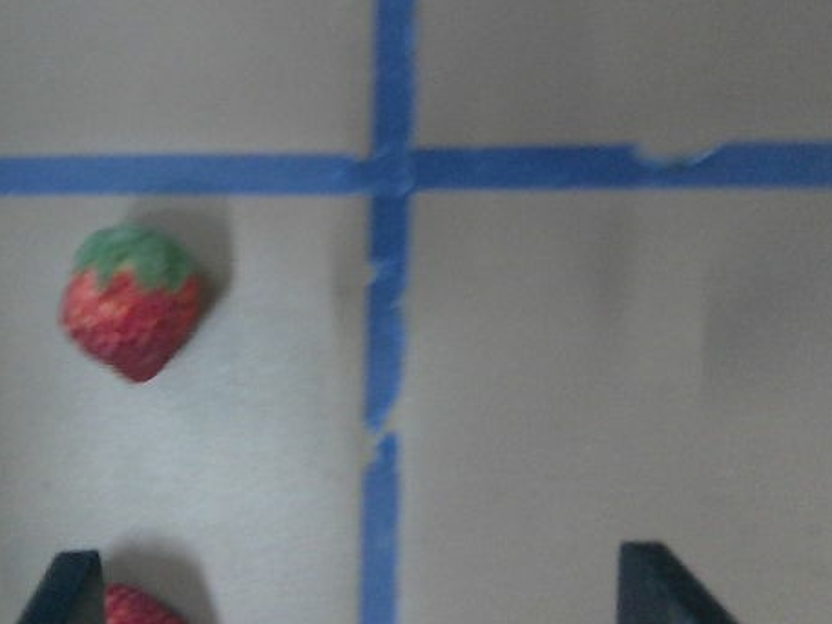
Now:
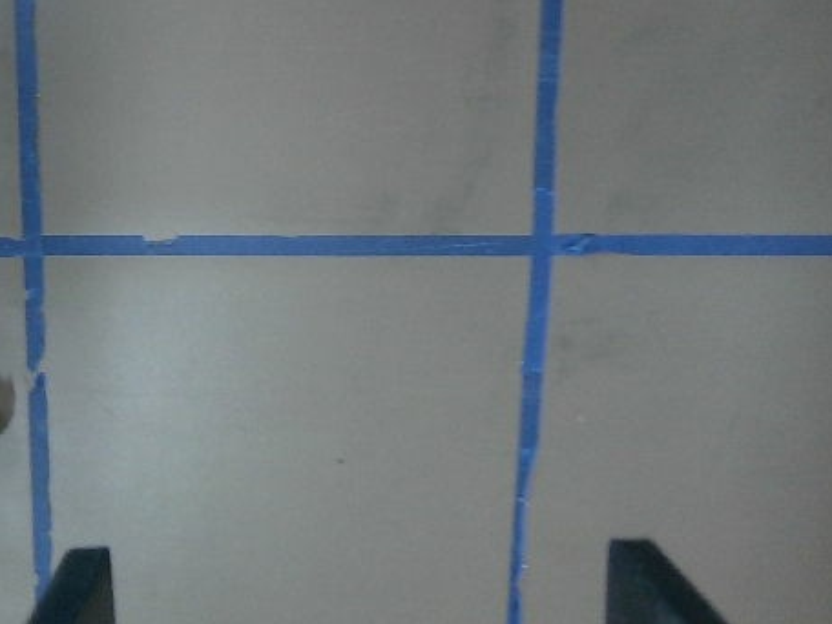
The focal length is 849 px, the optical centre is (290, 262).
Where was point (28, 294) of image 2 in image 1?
[376, 272]
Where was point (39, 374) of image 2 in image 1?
[387, 436]
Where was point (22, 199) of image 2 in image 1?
[373, 77]
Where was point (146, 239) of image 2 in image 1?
[641, 157]
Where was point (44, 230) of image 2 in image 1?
[418, 139]
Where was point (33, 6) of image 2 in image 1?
out of view
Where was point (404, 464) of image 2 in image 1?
out of view
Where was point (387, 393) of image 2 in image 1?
out of view
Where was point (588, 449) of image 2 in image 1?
out of view
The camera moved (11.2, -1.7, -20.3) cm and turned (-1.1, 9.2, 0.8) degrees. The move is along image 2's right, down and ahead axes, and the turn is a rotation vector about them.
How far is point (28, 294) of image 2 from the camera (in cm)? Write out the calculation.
In image 1: (376, 272)
Lens distortion: small
With the camera's turn undone = (376, 272) rotated by (1.1, -9.2, -0.8) degrees = (239, 255)
Shift in x = 239 − 28 = 211 px
Pixels from centre = 239 − 290 = -51 px
Depth = (focal length × move right − pixels from centre × move ahead) / shift = (849 × 11.2 − (-51) × (-20.3)) / 211 = (9508.8 − 1035.3) / 211 = 8473.5 / 211 = 40.2 cm
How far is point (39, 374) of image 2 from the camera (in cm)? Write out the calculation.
In image 1: (387, 436)
Lens distortion: small
With the camera's turn undone = (387, 436) rotated by (1.1, -9.2, -0.8) degrees = (252, 418)
Shift in x = 252 − 39 = 213 px
Pixels from centre = 252 − 290 = -38 px
Depth = (focal length × move right − pixels from centre × move ahead) / shift = (849 × 11.2 − (-38) × (-20.3)) / 213 = (9508.8 − 771.4) / 213 = 8737.4 / 213 = 41.0 cm
